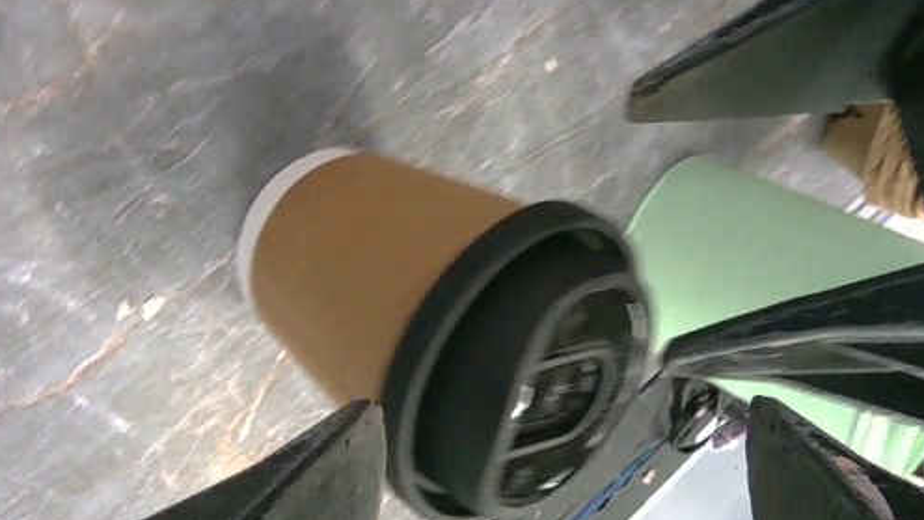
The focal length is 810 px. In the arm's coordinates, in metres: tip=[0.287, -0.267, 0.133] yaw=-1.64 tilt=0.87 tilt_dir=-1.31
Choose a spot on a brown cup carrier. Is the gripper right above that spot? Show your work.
Brown cup carrier: at (451, 301)
Spot straight below the gripper: (421, 323)
Gap right in the image ≈ 0.007 m
Gap up in the image ≈ 0.003 m
Image right, in the arm's axes = (cos(yaw), sin(yaw)) = (cos(-1.64), sin(-1.64)) = (-0.069, -0.998)
Image up, in the arm's axes = (-sin(yaw), cos(yaw)) = (0.998, -0.069)
Move = gap right * image right + gap up * image up = 0.007 * (-0.069, -0.998) + 0.003 * (0.998, -0.069) = (0.003, -0.007) m
Target = tip + move = (0.287, -0.267) + (0.003, -0.007) = (0.290, -0.274) m
Length of the move = sqrt(0.003^2 + (-0.007)^2) = 0.008 m
Lined up (within 0.02 m)? 0.008 < 0.02, so yes
